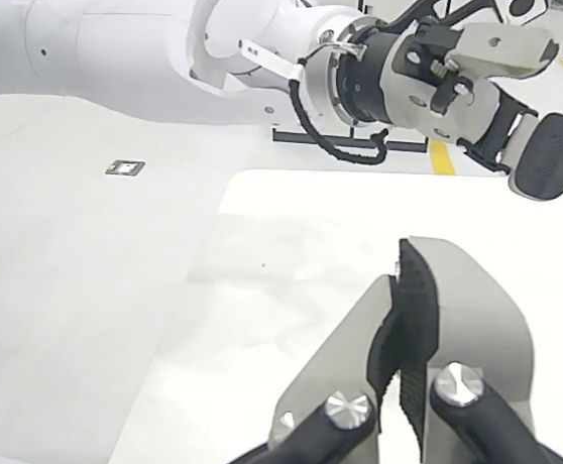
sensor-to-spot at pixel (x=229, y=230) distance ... 0.56 meters
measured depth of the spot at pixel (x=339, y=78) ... 0.31 meters
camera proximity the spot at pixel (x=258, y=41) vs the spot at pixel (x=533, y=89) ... the spot at pixel (x=258, y=41)
